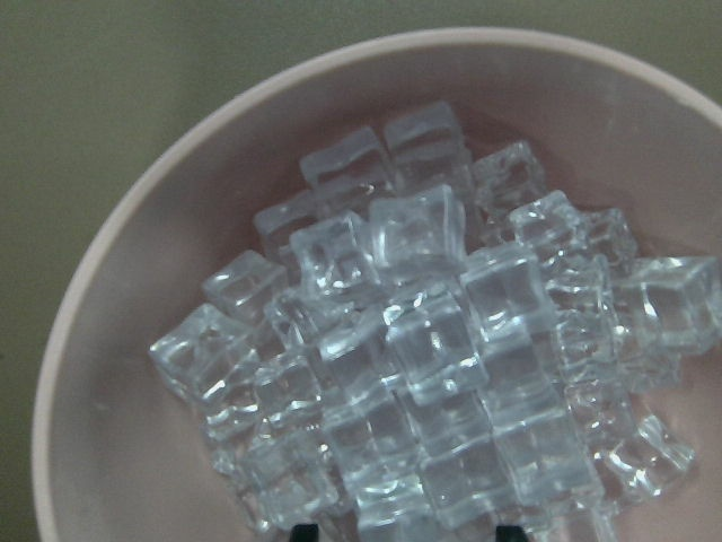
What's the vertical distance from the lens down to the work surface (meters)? The camera is at 0.213 meters.
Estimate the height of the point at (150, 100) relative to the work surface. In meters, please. Its height is 0.000 meters.
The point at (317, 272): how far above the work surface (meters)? Its height is 0.063 meters.
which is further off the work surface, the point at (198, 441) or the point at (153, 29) The point at (198, 441) is higher.
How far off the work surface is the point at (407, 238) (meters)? Its height is 0.065 meters.
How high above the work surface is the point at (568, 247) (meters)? Its height is 0.056 meters.
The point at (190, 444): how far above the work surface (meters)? Its height is 0.044 meters.
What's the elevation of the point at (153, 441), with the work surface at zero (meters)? Its height is 0.057 meters.
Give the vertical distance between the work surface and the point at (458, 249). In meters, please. It's 0.063 meters up.
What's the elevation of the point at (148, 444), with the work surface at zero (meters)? It's 0.059 meters up.
